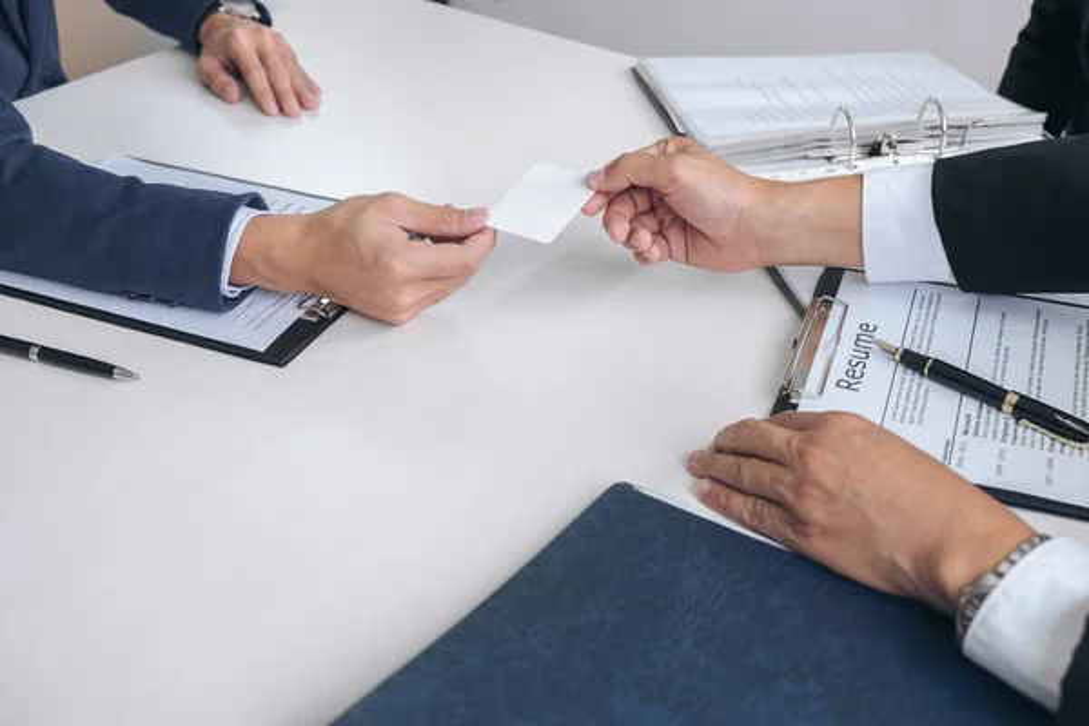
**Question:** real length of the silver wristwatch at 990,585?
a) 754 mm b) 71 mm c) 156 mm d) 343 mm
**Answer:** b

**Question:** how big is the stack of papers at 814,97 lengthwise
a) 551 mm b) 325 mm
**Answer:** b

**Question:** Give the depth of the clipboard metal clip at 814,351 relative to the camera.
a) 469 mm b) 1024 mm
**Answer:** b

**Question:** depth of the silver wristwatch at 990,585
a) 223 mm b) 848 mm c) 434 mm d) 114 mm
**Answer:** b

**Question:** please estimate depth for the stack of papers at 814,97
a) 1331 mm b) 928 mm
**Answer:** a

